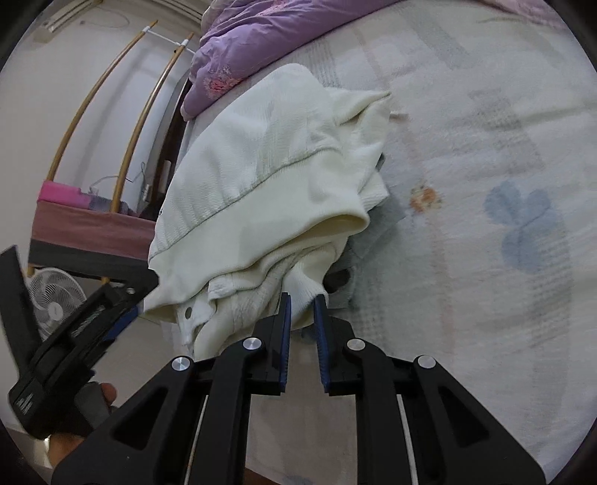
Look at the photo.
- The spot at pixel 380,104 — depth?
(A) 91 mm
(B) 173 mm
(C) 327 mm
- B
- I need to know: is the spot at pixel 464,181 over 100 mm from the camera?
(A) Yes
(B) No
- A
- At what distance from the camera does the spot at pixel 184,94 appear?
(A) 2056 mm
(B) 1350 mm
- B
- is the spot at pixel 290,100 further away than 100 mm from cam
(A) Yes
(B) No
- A
